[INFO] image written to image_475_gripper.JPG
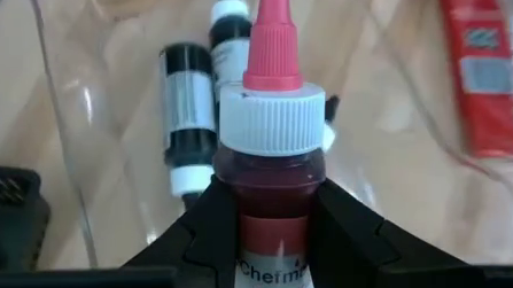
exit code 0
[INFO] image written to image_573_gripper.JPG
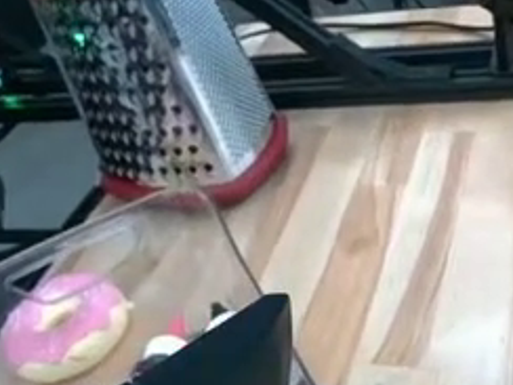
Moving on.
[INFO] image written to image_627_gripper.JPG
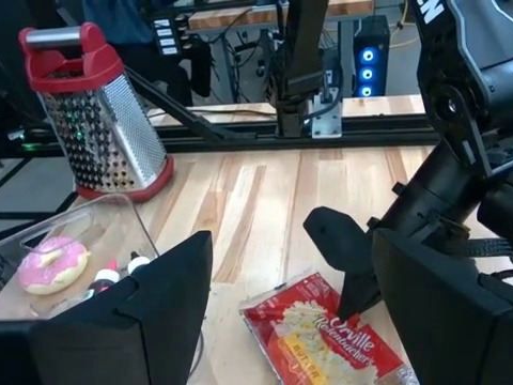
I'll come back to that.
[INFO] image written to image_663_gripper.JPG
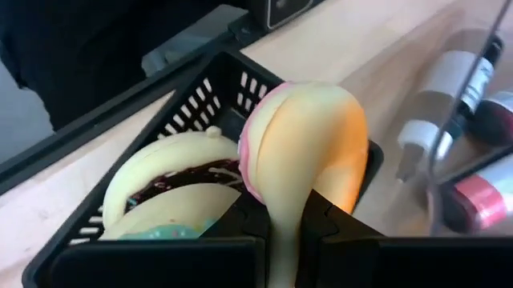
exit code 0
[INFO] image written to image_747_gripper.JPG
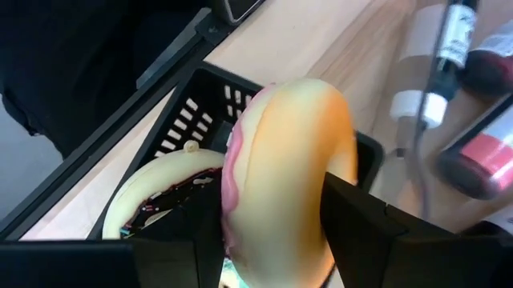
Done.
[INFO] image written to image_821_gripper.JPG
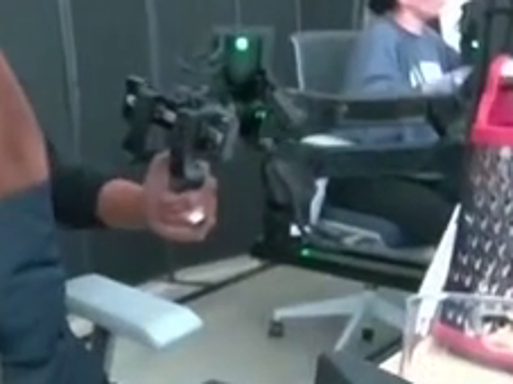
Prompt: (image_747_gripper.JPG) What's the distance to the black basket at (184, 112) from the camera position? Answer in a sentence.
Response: That's 6.5 in.

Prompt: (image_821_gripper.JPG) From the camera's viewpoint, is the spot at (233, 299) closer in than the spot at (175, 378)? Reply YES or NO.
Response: NO

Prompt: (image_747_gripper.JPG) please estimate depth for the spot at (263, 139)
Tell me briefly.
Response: Close to 3.3 in.

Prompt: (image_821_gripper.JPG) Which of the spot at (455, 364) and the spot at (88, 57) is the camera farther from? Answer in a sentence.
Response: The more distant is the spot at (88, 57).

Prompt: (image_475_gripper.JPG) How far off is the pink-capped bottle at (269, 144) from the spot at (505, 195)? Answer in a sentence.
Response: That's roughly 9.5 in.

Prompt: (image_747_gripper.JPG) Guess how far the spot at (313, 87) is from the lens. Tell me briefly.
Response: Somewhere near 3.8 in.

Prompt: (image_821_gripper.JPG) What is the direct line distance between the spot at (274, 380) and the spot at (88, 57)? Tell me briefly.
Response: Straight line: 57.2 in.

